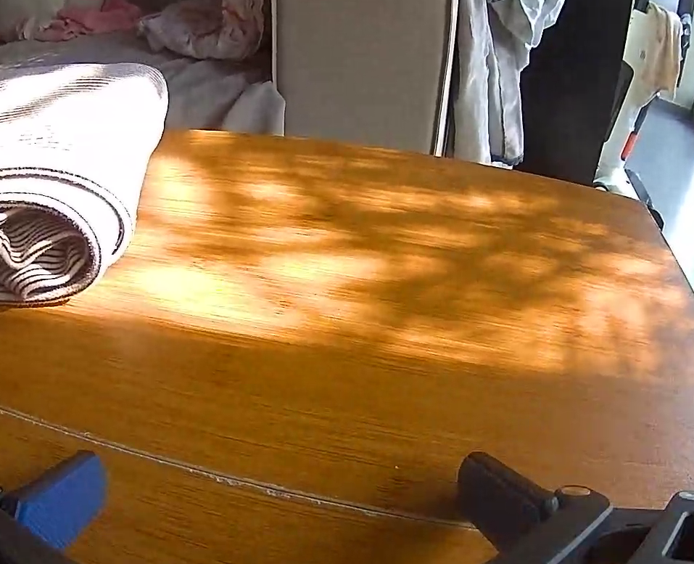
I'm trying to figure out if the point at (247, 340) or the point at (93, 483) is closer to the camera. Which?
point at (93, 483)
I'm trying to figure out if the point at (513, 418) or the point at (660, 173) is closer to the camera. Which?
point at (513, 418)
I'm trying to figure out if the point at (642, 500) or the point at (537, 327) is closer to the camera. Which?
point at (642, 500)
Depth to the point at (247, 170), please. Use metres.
0.315
